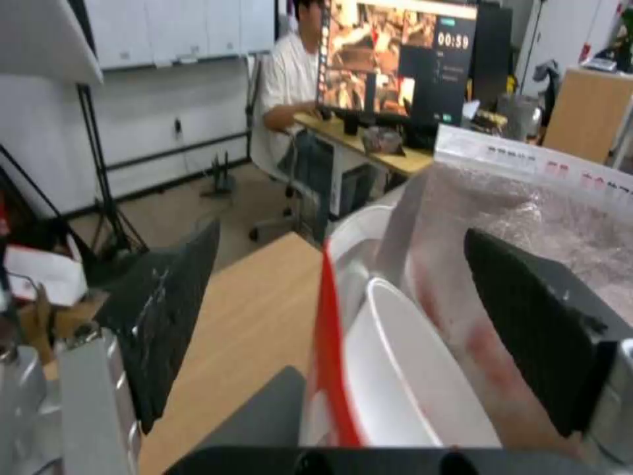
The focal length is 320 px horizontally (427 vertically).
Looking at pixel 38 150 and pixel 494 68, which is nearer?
pixel 494 68

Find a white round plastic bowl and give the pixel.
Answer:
(403, 376)

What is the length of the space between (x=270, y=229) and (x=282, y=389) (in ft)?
6.850

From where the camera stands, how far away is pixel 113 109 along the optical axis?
2.455m

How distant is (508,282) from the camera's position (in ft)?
0.332

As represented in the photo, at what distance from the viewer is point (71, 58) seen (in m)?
1.239

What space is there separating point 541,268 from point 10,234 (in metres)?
2.703

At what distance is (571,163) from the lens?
334 mm

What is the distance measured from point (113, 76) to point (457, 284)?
279.4 cm

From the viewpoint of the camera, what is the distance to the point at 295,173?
200.8 cm

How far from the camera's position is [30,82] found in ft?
6.874

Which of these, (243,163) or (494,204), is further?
(243,163)

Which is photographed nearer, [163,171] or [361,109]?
[361,109]

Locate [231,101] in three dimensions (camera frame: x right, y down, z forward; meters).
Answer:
(-0.839, -1.010, 3.150)

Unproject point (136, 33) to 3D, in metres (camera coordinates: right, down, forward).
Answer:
(-1.292, -1.099, 2.270)

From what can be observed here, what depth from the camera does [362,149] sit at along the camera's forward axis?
4.654 ft

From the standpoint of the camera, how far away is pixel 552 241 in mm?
340

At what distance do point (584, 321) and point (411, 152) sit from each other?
1.407 meters
